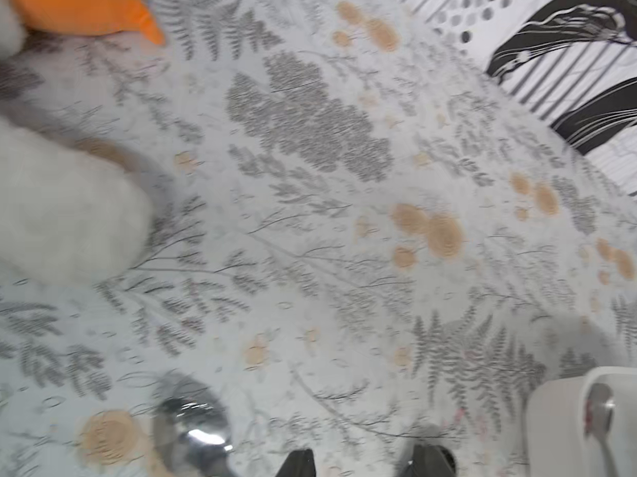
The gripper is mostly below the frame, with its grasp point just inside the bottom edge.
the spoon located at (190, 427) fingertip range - 16.1 centimetres
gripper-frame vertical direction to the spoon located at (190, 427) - down
